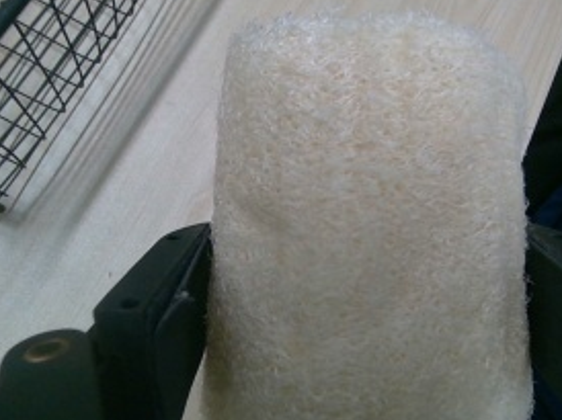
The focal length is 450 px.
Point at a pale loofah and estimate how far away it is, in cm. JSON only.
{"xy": [372, 244], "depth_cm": 7.3}
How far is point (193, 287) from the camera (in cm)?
8.0
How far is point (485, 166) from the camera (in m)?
0.076
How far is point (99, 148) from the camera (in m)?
0.184
